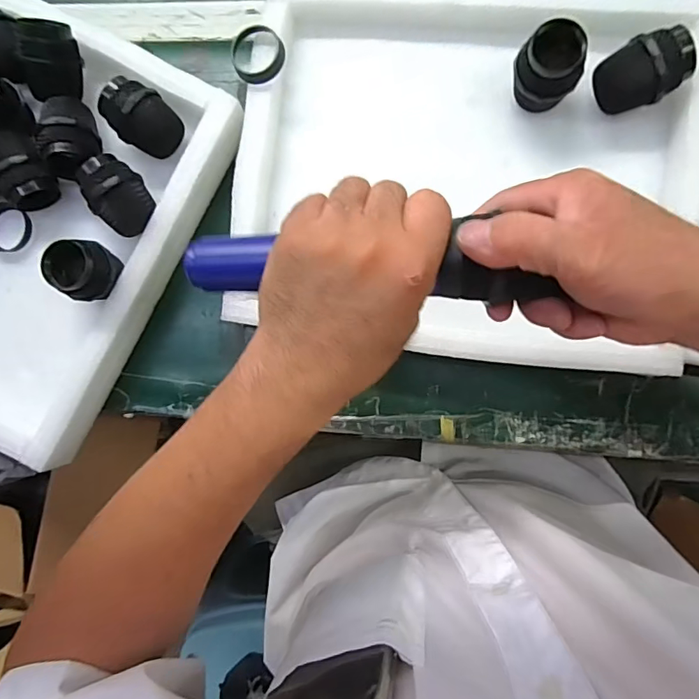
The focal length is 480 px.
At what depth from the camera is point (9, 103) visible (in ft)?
1.339

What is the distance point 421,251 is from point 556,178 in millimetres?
86

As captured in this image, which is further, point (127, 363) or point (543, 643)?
point (127, 363)

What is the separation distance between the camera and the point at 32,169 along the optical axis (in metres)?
0.409

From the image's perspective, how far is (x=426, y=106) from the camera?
41.2 cm

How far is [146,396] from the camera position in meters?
0.446

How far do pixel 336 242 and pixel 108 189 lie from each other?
0.840ft

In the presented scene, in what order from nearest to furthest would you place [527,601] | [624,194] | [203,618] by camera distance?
[624,194] → [527,601] → [203,618]

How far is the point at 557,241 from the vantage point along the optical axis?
212 mm

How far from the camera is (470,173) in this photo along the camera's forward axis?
40.5 centimetres

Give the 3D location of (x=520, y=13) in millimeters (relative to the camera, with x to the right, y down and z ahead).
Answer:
(133, -263, 374)

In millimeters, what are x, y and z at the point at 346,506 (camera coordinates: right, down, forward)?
(-3, 156, 476)

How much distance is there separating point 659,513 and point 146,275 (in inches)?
26.81

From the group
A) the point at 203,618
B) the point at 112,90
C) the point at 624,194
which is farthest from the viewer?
the point at 203,618

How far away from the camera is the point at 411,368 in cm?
41.3

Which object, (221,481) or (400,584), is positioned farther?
(400,584)

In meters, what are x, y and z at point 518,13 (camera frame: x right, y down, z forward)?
(0.132, -0.263, 0.374)

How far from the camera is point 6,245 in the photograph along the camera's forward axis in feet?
1.446

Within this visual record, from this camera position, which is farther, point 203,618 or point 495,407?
point 203,618

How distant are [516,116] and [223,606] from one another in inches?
34.37

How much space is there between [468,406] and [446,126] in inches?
9.46

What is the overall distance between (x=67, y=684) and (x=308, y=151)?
1.301 ft

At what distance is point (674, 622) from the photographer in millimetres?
232
